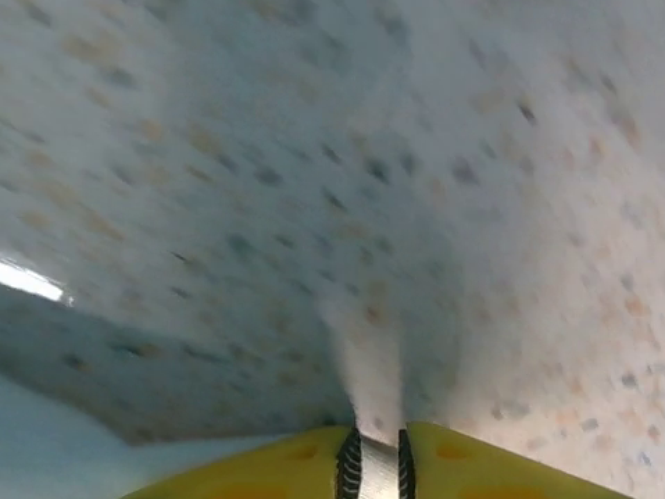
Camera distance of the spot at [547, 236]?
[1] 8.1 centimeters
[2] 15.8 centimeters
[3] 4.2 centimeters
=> 1
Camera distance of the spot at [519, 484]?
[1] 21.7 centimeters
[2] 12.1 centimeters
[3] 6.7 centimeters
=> 3
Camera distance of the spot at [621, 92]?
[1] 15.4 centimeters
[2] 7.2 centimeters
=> 2
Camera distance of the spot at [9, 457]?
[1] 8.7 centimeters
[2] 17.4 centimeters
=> 1
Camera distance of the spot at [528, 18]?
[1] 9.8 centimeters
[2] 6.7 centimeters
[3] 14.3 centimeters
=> 2
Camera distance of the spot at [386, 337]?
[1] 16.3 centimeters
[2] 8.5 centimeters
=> 2
